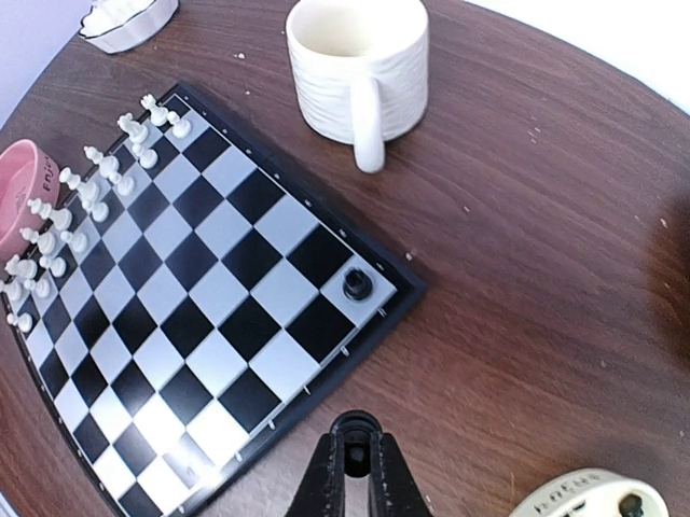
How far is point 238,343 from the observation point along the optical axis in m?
0.215

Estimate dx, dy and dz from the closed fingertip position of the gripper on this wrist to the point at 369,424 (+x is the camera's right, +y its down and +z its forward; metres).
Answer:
(0.004, -0.005, 0.007)

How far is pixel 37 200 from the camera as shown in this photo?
21.9cm

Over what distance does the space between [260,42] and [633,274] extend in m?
0.389

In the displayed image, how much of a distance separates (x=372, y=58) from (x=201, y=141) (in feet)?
0.497

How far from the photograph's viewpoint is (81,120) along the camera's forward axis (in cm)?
31.2

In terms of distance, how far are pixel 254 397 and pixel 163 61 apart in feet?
1.147

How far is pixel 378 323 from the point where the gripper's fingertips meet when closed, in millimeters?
122

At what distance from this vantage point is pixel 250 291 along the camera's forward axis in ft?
0.733

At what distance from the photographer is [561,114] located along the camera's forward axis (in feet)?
0.863

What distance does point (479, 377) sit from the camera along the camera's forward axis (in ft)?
0.698

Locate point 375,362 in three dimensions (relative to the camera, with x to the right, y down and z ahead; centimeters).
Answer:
(1.6, 6.6, 22.1)

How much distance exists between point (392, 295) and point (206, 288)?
120 mm

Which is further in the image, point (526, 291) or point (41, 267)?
point (41, 267)

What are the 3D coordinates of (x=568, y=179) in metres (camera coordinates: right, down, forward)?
(0.170, -0.059, 0.245)

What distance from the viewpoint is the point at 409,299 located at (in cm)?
21.5

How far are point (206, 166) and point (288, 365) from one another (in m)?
0.157

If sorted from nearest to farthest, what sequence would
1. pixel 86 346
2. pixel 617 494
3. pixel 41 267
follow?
pixel 617 494, pixel 86 346, pixel 41 267

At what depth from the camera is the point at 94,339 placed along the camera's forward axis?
8.76 inches

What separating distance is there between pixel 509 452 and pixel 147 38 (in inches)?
21.03

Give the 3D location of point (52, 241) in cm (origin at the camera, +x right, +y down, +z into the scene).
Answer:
(-26.0, -1.2, 24.6)

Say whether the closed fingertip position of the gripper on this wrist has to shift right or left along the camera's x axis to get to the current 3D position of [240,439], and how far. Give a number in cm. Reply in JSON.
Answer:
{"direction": "left", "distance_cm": 6.8}

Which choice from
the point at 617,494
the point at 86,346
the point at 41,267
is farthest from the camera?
the point at 41,267

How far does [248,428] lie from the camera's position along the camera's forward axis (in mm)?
199

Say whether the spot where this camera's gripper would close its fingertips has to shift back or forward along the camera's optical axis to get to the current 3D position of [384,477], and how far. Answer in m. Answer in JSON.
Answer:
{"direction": "back", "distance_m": 0.023}

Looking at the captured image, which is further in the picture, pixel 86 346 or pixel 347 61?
pixel 86 346
